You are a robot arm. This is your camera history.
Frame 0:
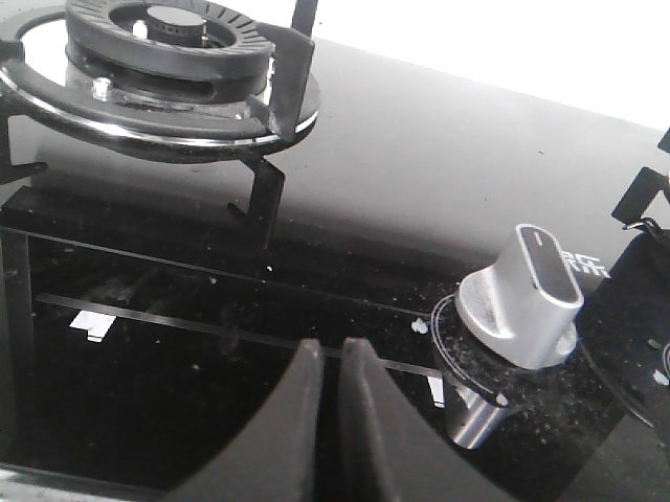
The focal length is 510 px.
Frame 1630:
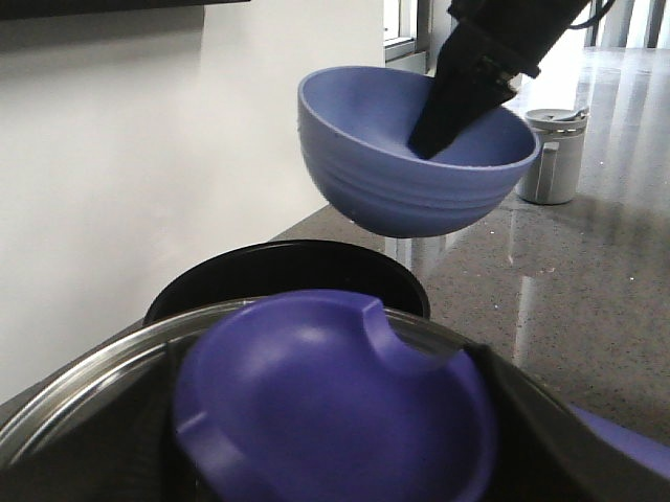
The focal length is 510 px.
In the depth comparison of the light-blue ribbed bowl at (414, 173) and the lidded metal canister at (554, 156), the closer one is the light-blue ribbed bowl.
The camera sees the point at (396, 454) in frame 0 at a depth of 7cm.
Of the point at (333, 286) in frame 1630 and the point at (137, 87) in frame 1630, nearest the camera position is the point at (333, 286) in frame 1630.
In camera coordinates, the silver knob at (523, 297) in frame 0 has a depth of 16cm.
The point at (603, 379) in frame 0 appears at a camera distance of 19cm.
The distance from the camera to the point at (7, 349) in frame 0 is 14cm.
